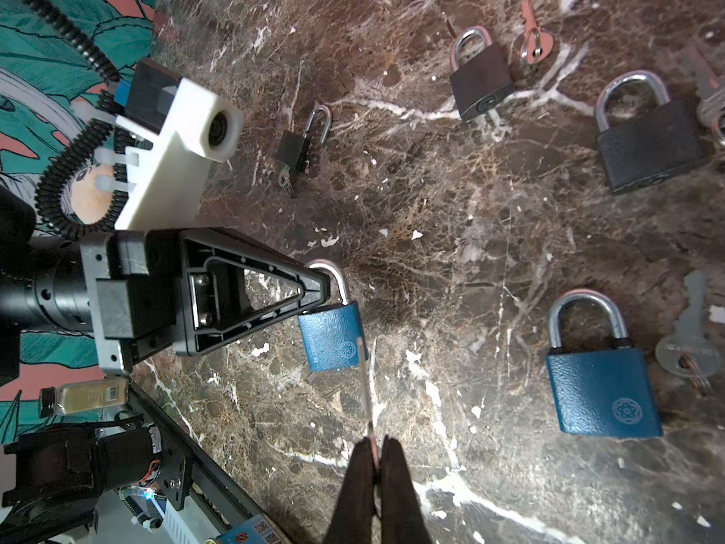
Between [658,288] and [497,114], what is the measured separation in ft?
0.396

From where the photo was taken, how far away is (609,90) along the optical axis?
144 millimetres

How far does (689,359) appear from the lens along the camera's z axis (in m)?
0.120

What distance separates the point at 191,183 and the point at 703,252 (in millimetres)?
255

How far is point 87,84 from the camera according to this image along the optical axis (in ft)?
1.958

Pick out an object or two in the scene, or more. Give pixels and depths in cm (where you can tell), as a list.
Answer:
- key (364, 376)
- blue padlock (330, 338): 18.1 cm

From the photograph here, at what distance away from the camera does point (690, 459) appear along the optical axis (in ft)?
0.389

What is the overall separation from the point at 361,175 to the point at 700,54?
0.190 metres

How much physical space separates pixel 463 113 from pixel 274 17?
0.285 meters

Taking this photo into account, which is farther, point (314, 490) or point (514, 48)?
point (314, 490)

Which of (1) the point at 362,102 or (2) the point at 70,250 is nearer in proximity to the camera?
(2) the point at 70,250

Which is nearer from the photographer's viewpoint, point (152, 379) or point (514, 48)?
point (514, 48)

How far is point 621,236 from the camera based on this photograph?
14.1 centimetres

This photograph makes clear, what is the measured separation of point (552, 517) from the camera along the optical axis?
0.147 m

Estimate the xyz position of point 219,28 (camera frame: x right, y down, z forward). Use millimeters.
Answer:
(-194, -310, 433)

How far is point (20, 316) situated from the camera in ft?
0.586

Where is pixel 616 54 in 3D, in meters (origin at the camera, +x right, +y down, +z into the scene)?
(0.127, -0.101, 0.150)

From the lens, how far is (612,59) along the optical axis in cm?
15.1
